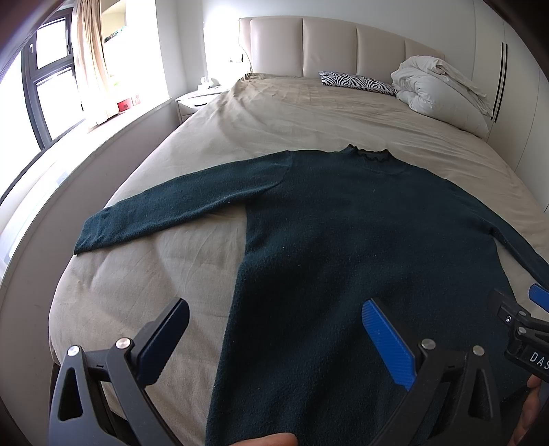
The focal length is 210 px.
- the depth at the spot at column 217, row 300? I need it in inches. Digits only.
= 8.4
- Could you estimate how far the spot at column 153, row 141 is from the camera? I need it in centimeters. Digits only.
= 137.4
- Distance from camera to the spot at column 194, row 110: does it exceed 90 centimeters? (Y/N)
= Y.
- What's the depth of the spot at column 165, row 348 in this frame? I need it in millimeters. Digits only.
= 76
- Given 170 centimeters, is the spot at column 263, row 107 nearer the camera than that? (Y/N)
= Y.
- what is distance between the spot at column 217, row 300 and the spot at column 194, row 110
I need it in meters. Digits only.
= 1.895
